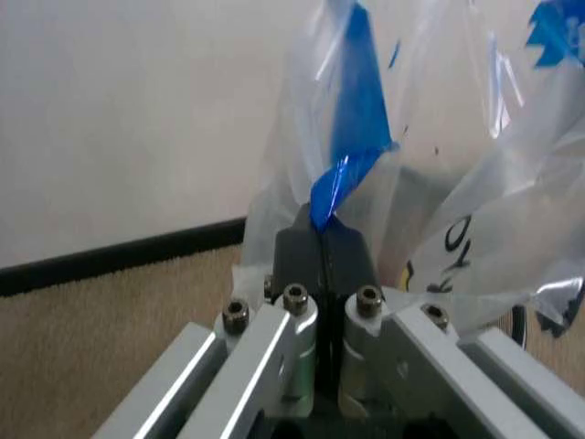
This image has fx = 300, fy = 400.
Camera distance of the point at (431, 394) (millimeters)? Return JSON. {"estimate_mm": 67}
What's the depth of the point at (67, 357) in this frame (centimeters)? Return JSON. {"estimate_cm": 50}
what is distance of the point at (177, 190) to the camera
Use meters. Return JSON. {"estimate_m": 0.54}
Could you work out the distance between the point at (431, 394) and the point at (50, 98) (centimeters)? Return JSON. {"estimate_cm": 53}
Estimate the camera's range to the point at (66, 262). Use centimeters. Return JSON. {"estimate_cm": 56}
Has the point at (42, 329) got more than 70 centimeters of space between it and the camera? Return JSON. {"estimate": false}
